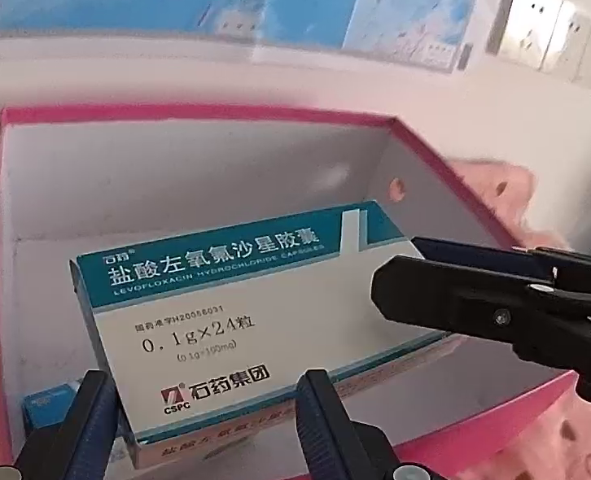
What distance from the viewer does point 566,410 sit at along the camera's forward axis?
346mm

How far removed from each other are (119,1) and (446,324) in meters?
0.268

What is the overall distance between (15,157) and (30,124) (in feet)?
0.081

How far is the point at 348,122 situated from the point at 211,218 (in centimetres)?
12.6

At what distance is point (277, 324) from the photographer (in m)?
0.141

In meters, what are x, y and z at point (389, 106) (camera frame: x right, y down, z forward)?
(0.087, -0.118, 0.435)

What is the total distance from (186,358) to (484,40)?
1.435ft

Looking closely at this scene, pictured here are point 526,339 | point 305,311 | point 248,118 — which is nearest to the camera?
point 526,339

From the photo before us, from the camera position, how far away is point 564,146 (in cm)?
60.8

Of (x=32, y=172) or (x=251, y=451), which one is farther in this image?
(x=32, y=172)

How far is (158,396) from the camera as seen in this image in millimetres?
115

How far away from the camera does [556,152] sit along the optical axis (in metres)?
0.609

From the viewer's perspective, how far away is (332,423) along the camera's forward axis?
96 millimetres

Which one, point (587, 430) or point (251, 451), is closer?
point (251, 451)

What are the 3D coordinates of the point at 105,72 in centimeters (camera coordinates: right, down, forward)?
(-12.2, -11.2, 30.1)

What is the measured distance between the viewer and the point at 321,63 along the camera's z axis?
0.374 m

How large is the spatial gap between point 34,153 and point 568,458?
424 millimetres

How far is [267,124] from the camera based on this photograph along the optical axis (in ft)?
1.109

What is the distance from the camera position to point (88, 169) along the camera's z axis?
298 mm

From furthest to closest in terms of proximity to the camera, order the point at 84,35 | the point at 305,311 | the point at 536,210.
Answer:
the point at 536,210, the point at 84,35, the point at 305,311

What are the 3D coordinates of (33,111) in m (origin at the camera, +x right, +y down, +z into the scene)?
(-0.150, -0.077, 0.257)

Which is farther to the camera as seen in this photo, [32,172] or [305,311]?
[32,172]

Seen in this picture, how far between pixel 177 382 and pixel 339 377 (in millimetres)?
45
